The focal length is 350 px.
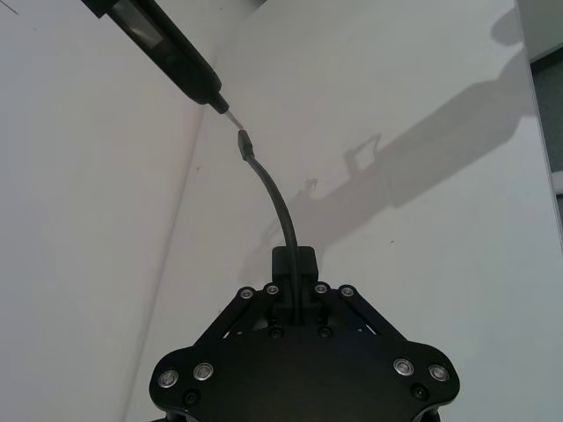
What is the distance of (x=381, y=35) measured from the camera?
47.3 cm

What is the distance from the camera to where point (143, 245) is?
602mm

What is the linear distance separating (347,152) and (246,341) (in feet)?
1.019

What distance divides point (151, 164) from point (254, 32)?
37.9cm

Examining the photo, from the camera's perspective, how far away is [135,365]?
512 millimetres

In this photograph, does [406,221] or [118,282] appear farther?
[118,282]

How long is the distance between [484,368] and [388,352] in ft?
0.492

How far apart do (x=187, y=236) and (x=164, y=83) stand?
0.405 metres

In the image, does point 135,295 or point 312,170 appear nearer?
point 312,170

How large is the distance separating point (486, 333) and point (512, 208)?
0.096m

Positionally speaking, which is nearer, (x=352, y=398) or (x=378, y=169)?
(x=352, y=398)

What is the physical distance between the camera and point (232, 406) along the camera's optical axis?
98 mm

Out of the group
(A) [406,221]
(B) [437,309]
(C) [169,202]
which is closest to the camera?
(B) [437,309]

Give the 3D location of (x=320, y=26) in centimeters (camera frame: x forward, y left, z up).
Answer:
(59.5, -6.9, 32.2)

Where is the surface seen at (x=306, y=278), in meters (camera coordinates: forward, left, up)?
(0.162, -0.012, -0.031)

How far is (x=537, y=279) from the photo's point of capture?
0.740 feet

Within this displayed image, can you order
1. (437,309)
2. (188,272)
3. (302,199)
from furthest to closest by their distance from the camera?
(188,272) > (302,199) > (437,309)

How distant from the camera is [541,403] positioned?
0.195 metres

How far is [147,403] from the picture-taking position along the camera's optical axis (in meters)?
0.446

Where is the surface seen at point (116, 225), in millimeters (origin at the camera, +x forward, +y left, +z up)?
(577, 275, -22)

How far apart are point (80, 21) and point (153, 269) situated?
487mm

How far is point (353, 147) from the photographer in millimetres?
393

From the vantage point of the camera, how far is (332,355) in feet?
0.368
